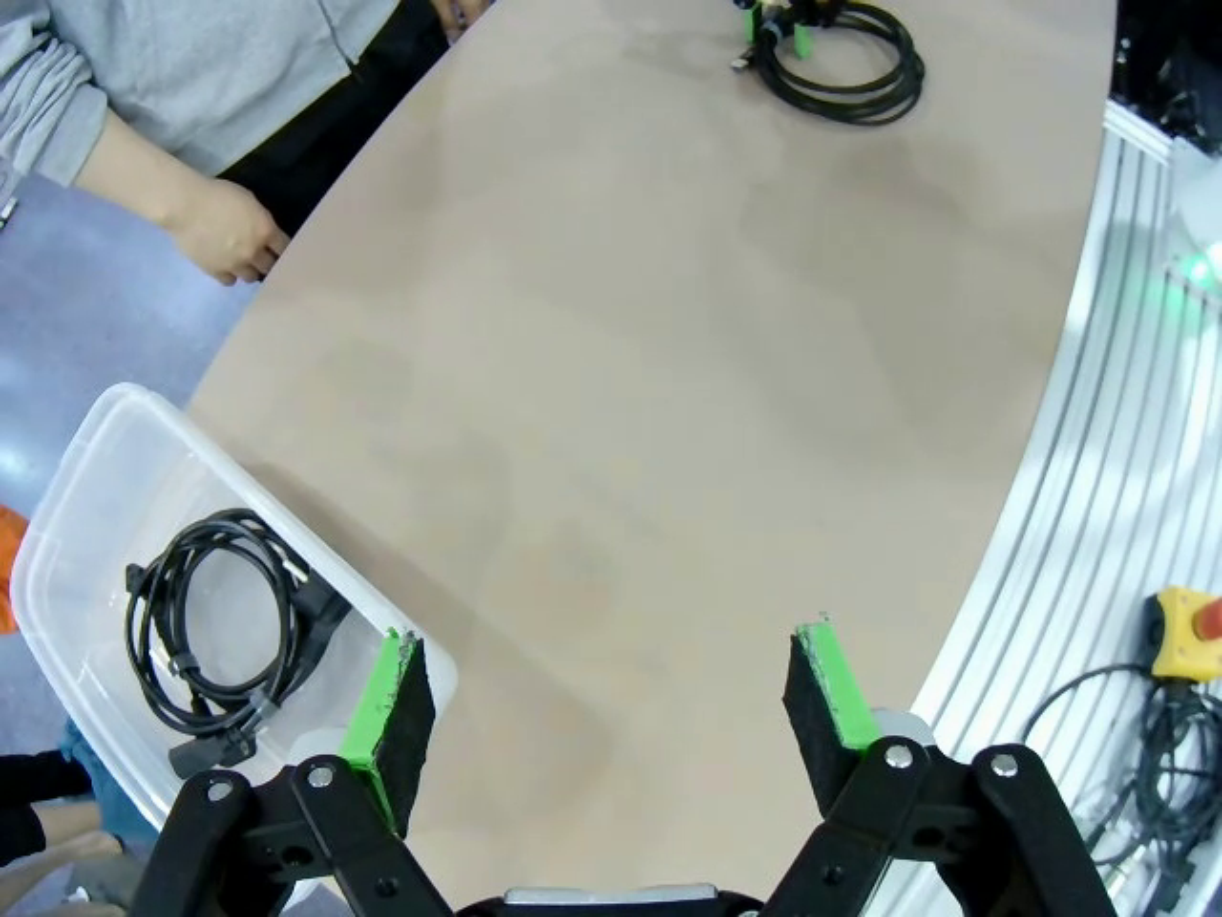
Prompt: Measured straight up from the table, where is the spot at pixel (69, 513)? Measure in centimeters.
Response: 9.4 cm

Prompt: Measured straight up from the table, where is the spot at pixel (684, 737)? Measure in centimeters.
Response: 0.0 cm

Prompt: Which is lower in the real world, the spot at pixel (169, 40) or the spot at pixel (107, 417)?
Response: the spot at pixel (107, 417)

